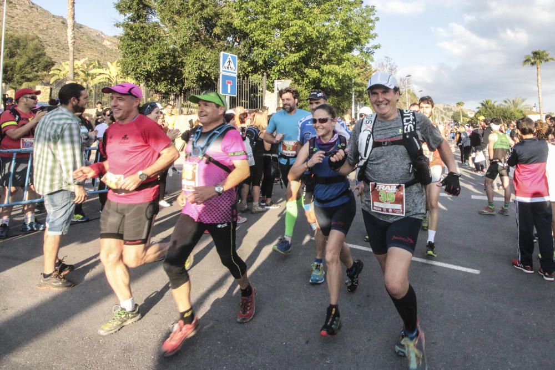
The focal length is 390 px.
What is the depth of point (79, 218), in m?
6.605
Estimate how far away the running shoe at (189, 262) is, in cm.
432.4
